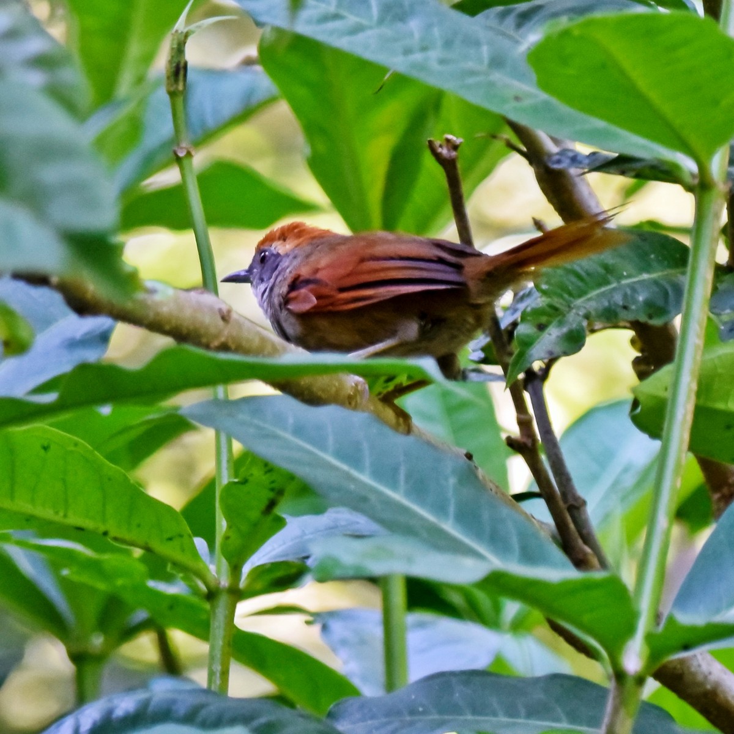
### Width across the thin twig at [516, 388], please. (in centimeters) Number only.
0.6

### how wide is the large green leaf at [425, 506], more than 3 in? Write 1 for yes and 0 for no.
0

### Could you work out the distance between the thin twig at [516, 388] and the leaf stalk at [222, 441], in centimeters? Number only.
10.9

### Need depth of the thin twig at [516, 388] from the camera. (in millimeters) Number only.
490

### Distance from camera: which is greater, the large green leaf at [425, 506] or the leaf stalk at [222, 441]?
leaf stalk

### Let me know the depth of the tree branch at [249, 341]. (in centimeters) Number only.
36.5

